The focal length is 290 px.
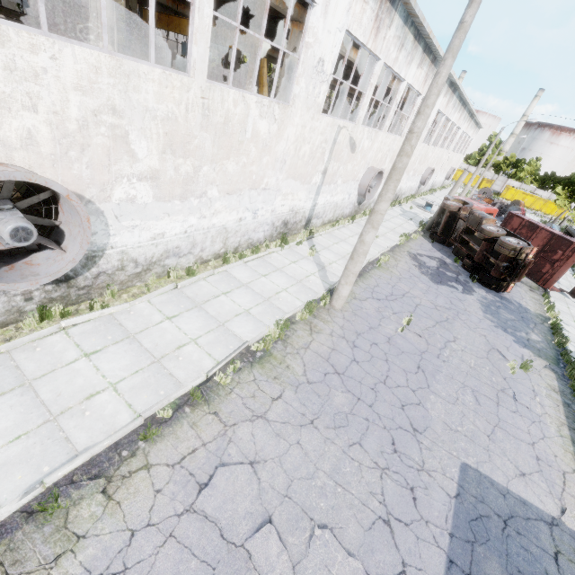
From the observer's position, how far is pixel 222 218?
988 cm

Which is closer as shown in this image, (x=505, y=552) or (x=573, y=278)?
(x=505, y=552)

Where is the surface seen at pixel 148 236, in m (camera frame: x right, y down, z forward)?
(-3.82, -1.40, 7.92)

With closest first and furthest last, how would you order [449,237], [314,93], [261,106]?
[261,106]
[314,93]
[449,237]

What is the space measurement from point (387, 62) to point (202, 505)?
57.0ft

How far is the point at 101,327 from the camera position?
6910 millimetres

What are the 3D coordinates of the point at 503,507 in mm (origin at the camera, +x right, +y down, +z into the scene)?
(4471, 4546, 5949)

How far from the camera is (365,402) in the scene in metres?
7.19

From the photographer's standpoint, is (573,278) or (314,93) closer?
(314,93)

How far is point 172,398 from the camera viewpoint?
5.86 metres

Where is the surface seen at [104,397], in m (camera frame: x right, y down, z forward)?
(-3.55, 2.14, 5.59)

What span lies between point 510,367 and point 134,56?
24.9 metres

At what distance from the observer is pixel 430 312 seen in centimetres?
1194

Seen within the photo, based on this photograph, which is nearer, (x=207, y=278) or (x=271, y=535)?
(x=271, y=535)

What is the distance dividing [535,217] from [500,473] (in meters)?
59.7

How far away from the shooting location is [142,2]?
19656 mm

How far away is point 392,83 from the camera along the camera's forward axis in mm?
21062

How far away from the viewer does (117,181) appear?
21.3 ft

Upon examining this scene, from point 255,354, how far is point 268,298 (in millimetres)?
2550

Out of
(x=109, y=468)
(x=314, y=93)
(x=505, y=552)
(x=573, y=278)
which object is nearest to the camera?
(x=109, y=468)

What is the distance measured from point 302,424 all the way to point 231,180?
24.4 ft

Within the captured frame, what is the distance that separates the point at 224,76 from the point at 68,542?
33.2 metres

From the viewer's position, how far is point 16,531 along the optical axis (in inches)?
152
